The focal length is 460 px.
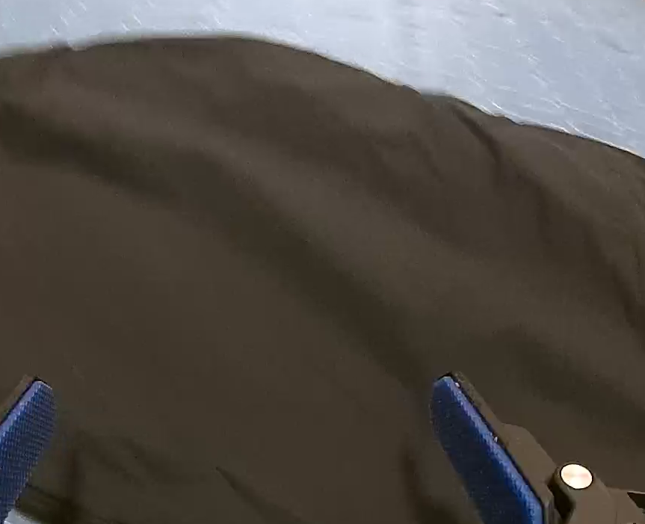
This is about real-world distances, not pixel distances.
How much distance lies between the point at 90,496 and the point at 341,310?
4.36 inches

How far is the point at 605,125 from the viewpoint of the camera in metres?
0.31

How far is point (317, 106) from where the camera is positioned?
0.753 ft

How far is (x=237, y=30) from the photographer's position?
0.31 metres

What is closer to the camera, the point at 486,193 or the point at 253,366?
the point at 253,366

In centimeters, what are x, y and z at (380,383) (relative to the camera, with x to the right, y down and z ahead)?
(2.1, 4.1, 15.5)

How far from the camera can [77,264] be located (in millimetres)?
169

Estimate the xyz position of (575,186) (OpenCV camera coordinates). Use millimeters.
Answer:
(139, -39, 221)

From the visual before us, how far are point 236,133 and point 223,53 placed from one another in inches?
2.49

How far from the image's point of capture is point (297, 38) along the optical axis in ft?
1.02

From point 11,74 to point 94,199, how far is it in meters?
0.13

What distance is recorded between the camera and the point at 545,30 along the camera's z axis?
40.2 cm

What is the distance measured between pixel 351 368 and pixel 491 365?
0.05m

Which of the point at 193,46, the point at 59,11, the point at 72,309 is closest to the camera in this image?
the point at 72,309

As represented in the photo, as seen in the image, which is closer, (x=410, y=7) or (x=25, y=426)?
(x=25, y=426)

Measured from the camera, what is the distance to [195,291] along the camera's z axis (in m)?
0.17

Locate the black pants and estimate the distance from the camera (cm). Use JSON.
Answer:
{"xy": [241, 242], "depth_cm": 18.2}

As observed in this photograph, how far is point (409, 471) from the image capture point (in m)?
0.14
